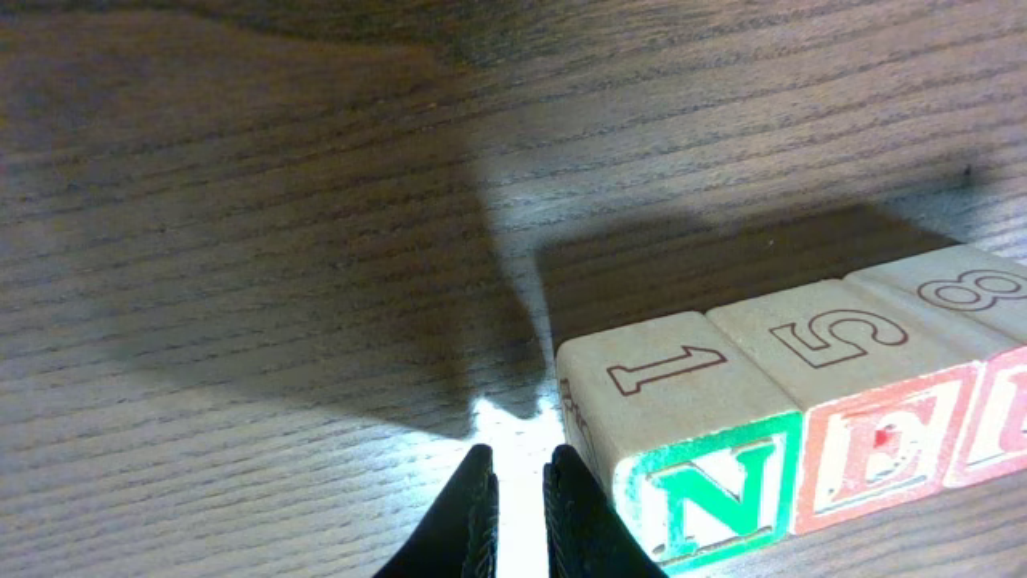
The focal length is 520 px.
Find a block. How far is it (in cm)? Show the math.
Pixel: (682, 423)
Edge pixels: (589, 465), (798, 412)
Apparent span = √((798 - 589)² + (465 - 412)²) = 216 px
Actual span ≈ 3.2 cm
Distance from the camera = focal length · actual span / apparent span = 520 · 3.2 / 216 = 7.7 cm
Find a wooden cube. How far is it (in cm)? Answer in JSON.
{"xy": [957, 280], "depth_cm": 9.6}
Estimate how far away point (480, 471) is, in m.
0.081
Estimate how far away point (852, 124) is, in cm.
9.0
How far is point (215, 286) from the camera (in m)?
0.079
